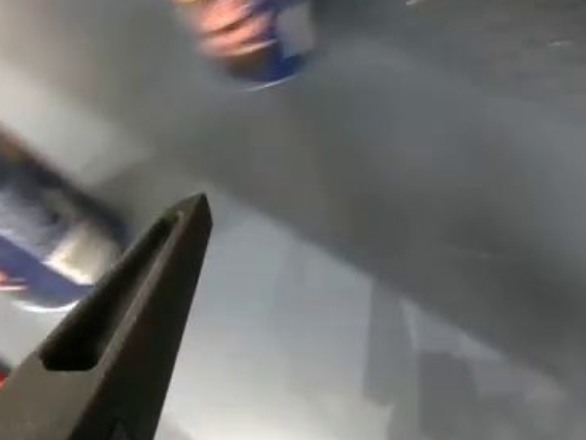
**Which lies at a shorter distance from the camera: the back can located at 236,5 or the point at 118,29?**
back can located at 236,5

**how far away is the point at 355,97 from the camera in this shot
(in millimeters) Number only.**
347

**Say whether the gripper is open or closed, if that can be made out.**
Can't tell; only one finger is visible

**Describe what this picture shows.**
A blurry view shows a dark, pointed gripper finger over a shiny grey surface, with two blue can-like objects with colourful labels partly in view at the left and top.

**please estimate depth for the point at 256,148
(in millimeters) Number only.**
345

